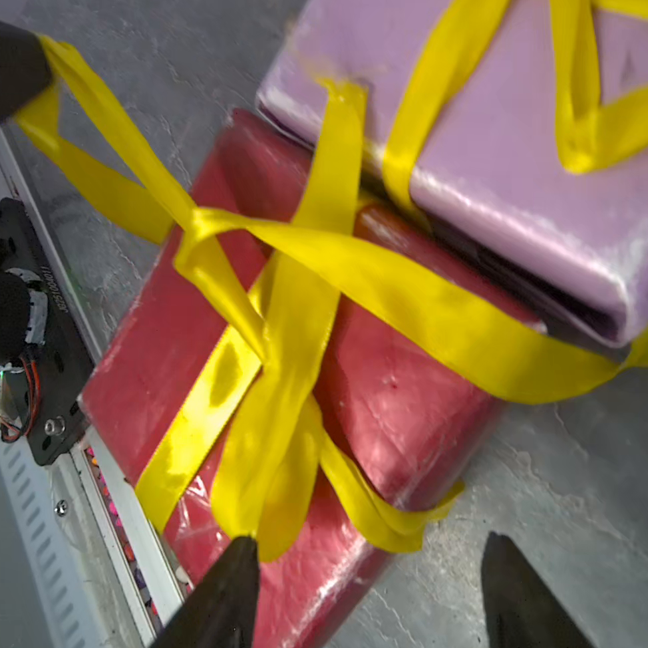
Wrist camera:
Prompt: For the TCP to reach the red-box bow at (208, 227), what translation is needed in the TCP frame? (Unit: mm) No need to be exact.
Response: 47 mm to the left, 50 mm up and 65 mm forward to get there.

